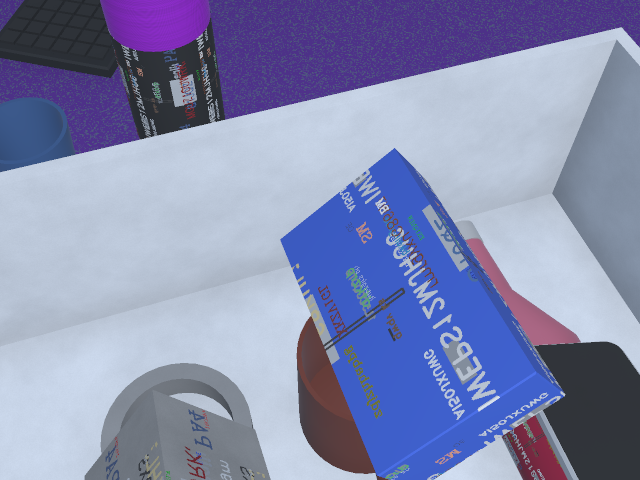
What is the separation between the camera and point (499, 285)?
0.518 meters

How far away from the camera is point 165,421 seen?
1.273ft

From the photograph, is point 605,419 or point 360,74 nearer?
point 605,419

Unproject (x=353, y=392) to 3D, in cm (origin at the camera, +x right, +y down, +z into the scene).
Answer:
(1.7, 8.0, 38.1)

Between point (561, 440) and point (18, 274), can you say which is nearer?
point (561, 440)

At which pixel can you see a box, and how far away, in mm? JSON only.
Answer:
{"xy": [413, 325], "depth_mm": 377}

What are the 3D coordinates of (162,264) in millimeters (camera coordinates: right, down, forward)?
(-115, 18, 534)

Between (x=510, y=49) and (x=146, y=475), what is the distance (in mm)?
571

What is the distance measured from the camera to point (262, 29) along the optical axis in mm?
766

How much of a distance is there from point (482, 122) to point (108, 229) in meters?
0.271

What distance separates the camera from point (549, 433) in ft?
1.321

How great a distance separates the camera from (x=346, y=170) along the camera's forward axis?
1.697 feet

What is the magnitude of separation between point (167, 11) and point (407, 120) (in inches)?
7.05

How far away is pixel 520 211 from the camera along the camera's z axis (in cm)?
62.5

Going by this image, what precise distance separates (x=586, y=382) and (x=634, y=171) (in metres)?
0.171

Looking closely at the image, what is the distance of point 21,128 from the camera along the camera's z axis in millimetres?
567

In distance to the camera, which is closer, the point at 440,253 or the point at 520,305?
the point at 440,253

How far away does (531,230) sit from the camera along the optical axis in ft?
2.012
